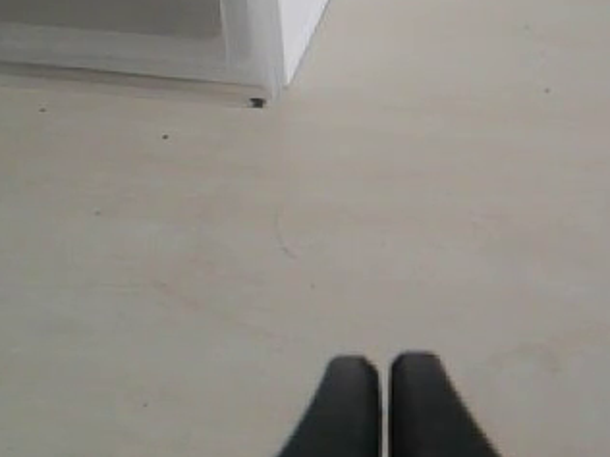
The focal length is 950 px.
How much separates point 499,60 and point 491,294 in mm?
180

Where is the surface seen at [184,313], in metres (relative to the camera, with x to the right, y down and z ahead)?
(-0.046, 0.032, 0.376)

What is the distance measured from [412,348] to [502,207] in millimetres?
92

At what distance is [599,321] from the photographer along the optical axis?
14.01 inches

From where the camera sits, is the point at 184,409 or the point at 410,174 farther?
the point at 410,174

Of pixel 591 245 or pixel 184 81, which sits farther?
pixel 184 81

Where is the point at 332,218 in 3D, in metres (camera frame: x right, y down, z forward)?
(0.012, -0.004, 0.412)

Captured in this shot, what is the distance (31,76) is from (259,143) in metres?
0.143

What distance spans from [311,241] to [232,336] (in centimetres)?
5.9

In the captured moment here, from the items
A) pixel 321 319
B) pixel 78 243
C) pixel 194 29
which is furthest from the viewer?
pixel 194 29

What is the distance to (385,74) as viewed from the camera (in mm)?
501

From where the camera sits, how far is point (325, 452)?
92mm

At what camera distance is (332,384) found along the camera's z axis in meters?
0.105

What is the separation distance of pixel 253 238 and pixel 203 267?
0.026 m

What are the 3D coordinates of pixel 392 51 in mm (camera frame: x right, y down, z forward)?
(48, -98, 518)

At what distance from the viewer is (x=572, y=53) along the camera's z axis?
0.505 metres

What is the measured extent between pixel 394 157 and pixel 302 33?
0.107 m

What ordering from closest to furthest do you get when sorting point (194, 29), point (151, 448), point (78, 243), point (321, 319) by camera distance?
point (151, 448), point (321, 319), point (78, 243), point (194, 29)

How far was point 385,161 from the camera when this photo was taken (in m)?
0.442

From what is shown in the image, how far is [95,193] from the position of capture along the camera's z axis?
1.439ft

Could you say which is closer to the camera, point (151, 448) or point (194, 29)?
point (151, 448)

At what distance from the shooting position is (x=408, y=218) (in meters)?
0.409

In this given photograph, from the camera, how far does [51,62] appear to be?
1.687ft
